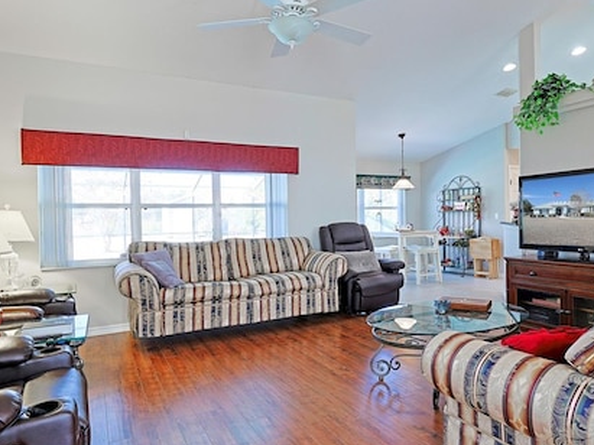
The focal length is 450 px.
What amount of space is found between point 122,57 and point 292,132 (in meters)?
2.07

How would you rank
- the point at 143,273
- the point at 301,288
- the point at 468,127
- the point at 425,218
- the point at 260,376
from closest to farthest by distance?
1. the point at 260,376
2. the point at 143,273
3. the point at 301,288
4. the point at 468,127
5. the point at 425,218

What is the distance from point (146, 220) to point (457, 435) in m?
3.92

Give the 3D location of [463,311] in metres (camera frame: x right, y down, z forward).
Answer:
(1.23, 0.66, 3.24)

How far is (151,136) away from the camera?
15.7 feet

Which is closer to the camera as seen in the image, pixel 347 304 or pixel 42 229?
pixel 42 229

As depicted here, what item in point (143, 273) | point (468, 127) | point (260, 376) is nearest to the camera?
point (260, 376)

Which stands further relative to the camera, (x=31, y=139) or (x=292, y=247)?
(x=292, y=247)

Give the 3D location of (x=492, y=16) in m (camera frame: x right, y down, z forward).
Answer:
(1.92, -2.02, 4.35)

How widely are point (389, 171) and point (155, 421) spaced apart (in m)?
7.82

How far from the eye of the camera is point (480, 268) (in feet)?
27.8

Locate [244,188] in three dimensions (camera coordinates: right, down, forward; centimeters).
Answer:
(-63, -41, 549)

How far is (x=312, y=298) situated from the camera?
186 inches

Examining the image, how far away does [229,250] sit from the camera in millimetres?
4866

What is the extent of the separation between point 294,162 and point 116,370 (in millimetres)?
3109

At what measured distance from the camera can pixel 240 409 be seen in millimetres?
2690

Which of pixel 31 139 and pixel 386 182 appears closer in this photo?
pixel 31 139

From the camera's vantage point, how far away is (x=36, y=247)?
4.32 metres

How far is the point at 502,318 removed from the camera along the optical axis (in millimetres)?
3024

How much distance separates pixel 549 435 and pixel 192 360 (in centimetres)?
282

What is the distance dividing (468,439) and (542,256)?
306cm

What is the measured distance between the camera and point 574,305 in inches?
151

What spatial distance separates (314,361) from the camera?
3.53m
